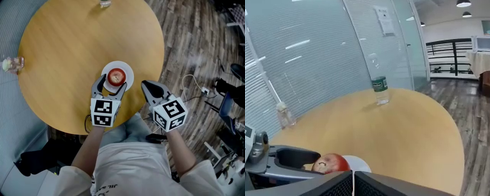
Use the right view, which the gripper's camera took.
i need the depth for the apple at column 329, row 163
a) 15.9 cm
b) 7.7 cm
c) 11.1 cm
a
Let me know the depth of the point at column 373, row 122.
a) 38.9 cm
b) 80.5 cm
a
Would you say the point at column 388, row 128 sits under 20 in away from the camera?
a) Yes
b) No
a
